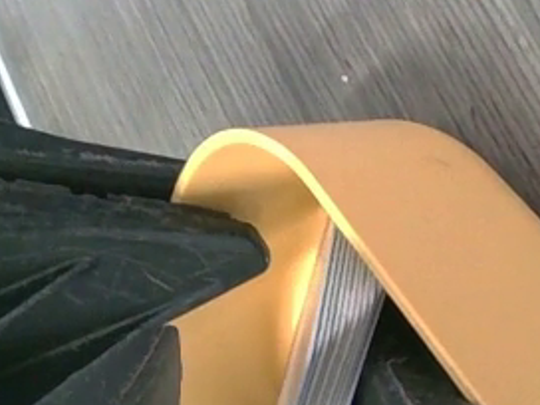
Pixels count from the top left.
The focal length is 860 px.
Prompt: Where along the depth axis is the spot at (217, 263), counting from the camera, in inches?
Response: About 7 inches.

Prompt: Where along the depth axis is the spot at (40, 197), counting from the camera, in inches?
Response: About 6 inches.

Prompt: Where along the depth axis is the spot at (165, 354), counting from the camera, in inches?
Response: About 5 inches.

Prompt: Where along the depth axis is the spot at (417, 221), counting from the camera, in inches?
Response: About 5 inches.

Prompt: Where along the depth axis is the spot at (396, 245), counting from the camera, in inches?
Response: About 5 inches.

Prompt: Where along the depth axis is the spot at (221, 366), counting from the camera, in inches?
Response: About 8 inches.

